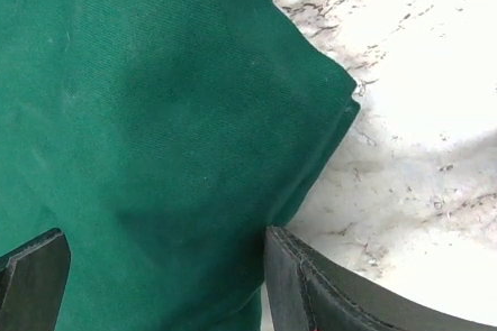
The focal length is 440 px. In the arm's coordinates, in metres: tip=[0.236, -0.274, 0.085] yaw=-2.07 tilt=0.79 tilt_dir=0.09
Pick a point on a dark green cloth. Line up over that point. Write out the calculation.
Dark green cloth: at (98, 75)
Where the gripper would land: (170, 234)
Error right in the image ≈ -0.018 m
Error up in the image ≈ 0.053 m
Image right, in the arm's axes = (cos(yaw), sin(yaw)) = (cos(-2.07), sin(-2.07)) = (-0.479, -0.878)
Image up, in the arm's axes = (-sin(yaw), cos(yaw)) = (0.878, -0.479)
Move = error right × image right + error up × image up = -0.018 × (-0.479, -0.878) + 0.053 × (0.878, -0.479) = (0.055, -0.010) m
Target = tip + move = (0.236, -0.274) + (0.055, -0.010) = (0.291, -0.284) m
Length of the move = √(0.055² + (-0.010)²) = 0.056 m
Lined up before the move (within 0.02 m)? 0.056 ≥ 0.02, so no
